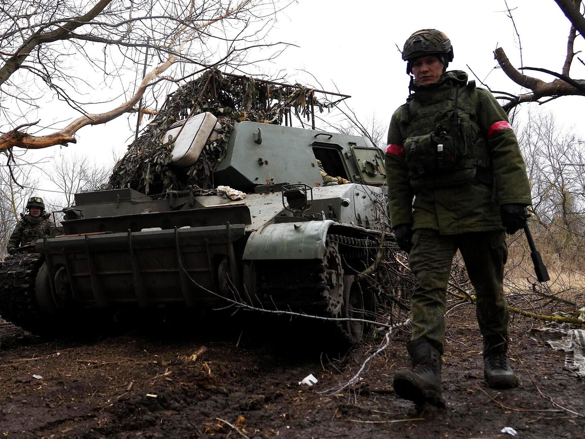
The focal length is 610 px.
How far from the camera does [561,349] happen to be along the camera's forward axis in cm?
506

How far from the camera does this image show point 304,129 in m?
7.23

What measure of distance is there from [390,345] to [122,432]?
2739 mm

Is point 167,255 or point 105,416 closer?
point 105,416

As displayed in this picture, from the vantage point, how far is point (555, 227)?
43.0 feet

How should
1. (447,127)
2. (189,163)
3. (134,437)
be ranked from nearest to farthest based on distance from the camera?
(134,437) < (447,127) < (189,163)

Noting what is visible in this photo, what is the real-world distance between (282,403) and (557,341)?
2776mm

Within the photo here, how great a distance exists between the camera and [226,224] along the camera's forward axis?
15.8ft

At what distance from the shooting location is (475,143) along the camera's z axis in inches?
145

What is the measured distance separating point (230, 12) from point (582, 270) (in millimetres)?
8225

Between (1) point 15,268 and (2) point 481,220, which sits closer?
(2) point 481,220

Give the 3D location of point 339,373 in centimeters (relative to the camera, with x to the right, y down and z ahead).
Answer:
(33, 111, 446)

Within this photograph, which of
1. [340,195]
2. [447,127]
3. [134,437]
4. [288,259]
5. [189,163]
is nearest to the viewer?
[134,437]

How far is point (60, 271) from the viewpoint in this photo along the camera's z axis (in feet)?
18.4

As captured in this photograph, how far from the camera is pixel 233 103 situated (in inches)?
336

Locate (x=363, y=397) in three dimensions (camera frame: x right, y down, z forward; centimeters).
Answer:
(42, 106, 368)

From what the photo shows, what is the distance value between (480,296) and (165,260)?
8.33 ft

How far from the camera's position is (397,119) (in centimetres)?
390

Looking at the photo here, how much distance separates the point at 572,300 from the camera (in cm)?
786

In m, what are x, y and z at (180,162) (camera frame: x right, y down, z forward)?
(-1.21, -0.62, 6.54)

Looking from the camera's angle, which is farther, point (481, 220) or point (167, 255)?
point (167, 255)

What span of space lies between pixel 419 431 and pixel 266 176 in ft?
13.1

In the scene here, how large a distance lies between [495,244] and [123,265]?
3.09 metres
